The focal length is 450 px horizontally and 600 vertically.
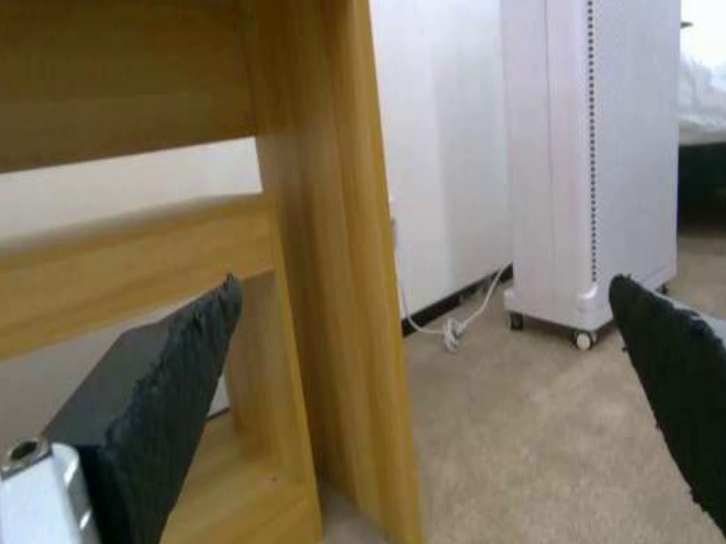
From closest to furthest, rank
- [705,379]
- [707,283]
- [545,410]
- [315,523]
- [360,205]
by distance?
[705,379] → [360,205] → [315,523] → [545,410] → [707,283]

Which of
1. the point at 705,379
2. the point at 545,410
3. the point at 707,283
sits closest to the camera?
the point at 705,379

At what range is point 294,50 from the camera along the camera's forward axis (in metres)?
0.738

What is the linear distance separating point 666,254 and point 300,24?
128.6 centimetres

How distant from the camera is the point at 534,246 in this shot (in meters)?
1.321

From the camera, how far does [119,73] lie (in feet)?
2.440

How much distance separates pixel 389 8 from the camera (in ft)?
4.861

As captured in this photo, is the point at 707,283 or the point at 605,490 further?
the point at 707,283

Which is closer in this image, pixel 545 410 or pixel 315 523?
pixel 315 523

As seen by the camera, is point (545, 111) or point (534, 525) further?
point (545, 111)

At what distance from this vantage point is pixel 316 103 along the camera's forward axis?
715 mm

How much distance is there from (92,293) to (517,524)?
716 millimetres

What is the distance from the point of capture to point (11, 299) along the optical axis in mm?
557

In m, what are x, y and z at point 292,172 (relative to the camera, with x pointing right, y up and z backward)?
(-0.124, 0.132, -0.822)

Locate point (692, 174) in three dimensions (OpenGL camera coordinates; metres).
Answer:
(1.659, 0.371, -2.167)

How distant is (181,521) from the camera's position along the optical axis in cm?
78.8

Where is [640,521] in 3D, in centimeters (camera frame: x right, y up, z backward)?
(46.6, -31.4, -71.0)

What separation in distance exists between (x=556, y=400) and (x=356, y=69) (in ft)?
2.610

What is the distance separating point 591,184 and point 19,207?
1.315m

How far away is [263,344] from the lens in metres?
0.836

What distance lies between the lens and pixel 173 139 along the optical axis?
81.0cm

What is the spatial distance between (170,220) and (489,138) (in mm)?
1432

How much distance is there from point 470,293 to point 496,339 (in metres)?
0.399
